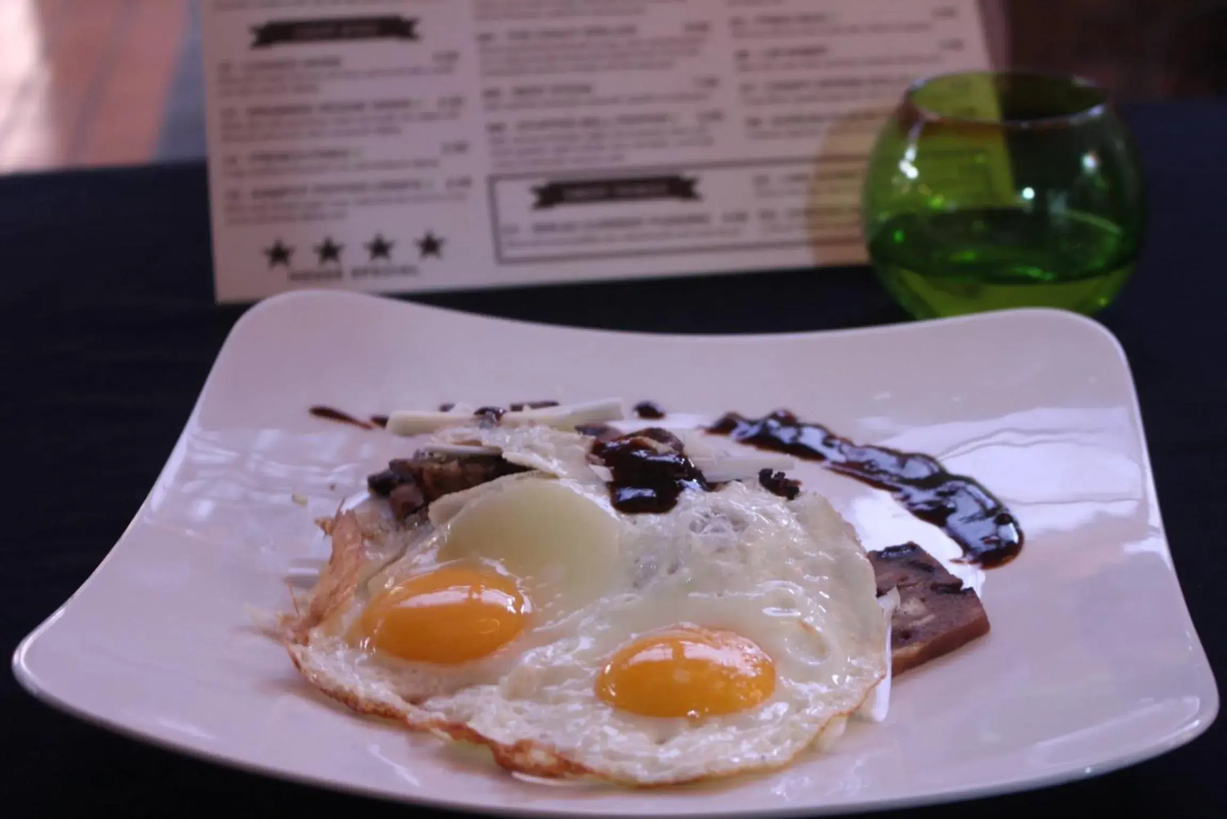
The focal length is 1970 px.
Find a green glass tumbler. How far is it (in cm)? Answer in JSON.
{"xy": [1004, 196], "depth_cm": 60.2}
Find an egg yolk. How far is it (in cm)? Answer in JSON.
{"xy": [687, 674], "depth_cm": 42.9}
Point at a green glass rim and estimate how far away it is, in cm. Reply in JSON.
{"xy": [1048, 80], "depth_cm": 63.2}
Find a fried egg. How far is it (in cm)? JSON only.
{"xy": [600, 623], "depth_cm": 44.9}
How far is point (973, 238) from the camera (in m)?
0.60
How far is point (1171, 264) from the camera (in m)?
0.66
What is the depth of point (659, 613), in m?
0.45
